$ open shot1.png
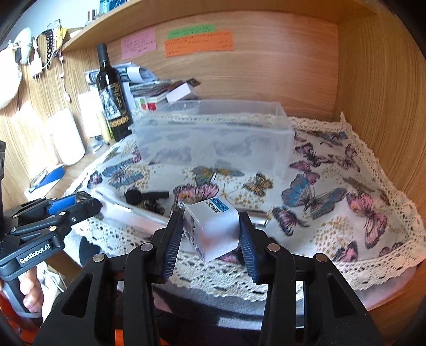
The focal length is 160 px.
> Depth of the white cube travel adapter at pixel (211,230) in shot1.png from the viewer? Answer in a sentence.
Measured from the camera, the white cube travel adapter at pixel (211,230) in shot1.png is 9.7 cm away.
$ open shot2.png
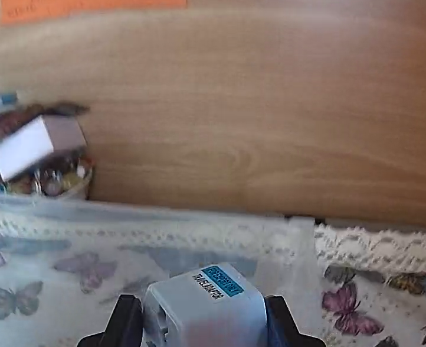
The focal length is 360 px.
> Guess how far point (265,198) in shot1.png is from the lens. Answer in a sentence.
Relative to the camera, point (265,198) in shot1.png sits at a depth of 20.1 cm.
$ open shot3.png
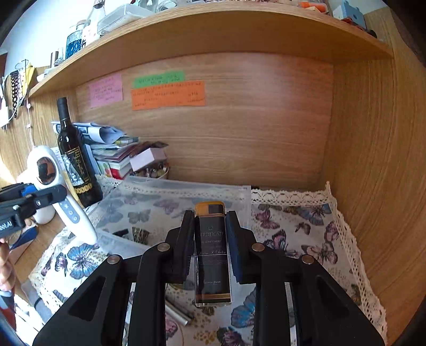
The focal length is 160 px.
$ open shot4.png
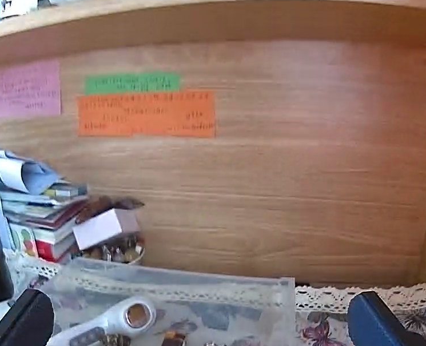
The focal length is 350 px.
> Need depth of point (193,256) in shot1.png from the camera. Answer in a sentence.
Point (193,256) in shot1.png has a depth from the camera of 14.6 cm.
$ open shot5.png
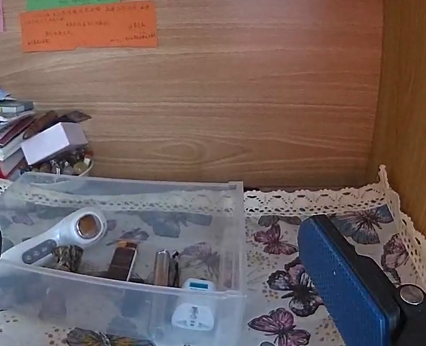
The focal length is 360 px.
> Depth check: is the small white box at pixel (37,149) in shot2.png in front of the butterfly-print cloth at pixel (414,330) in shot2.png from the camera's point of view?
Nope.
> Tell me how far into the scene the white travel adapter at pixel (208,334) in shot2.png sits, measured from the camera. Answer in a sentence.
The depth of the white travel adapter at pixel (208,334) in shot2.png is 9.4 cm.
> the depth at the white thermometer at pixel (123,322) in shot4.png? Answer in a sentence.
The white thermometer at pixel (123,322) in shot4.png has a depth from the camera of 33.6 cm.
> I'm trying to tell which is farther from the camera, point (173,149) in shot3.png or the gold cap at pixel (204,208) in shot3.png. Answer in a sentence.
As for point (173,149) in shot3.png and the gold cap at pixel (204,208) in shot3.png, the farther away is point (173,149) in shot3.png.
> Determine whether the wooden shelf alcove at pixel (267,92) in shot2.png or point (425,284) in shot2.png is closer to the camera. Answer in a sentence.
Weighing the wooden shelf alcove at pixel (267,92) in shot2.png against point (425,284) in shot2.png for camera distance, the nearer is point (425,284) in shot2.png.
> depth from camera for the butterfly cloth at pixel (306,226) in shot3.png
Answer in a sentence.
Measured from the camera, the butterfly cloth at pixel (306,226) in shot3.png is 27.2 cm away.
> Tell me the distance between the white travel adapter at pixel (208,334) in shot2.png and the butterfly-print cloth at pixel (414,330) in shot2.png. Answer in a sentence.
The white travel adapter at pixel (208,334) in shot2.png and the butterfly-print cloth at pixel (414,330) in shot2.png sit about 20.9 cm from each other.
